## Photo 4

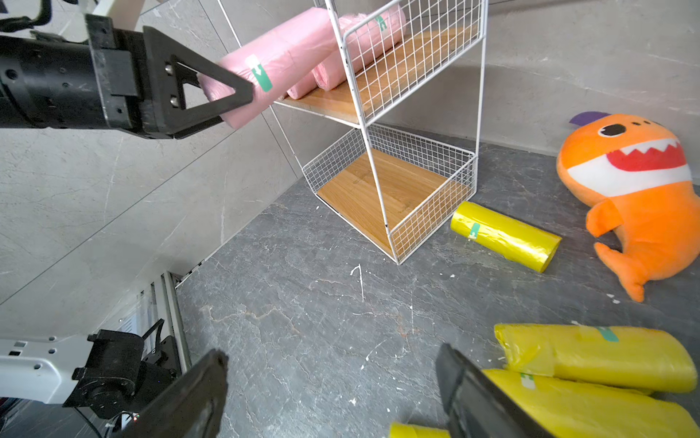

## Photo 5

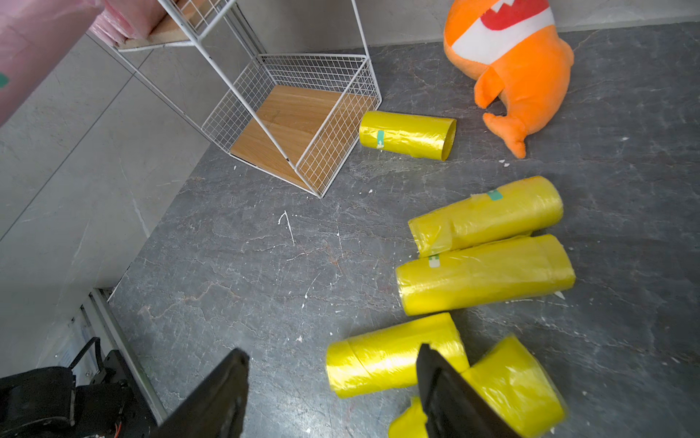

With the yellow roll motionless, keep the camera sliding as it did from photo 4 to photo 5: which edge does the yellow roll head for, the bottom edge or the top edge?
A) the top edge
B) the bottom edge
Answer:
A
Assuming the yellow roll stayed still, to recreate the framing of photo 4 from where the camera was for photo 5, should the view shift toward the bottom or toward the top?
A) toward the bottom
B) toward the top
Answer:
B
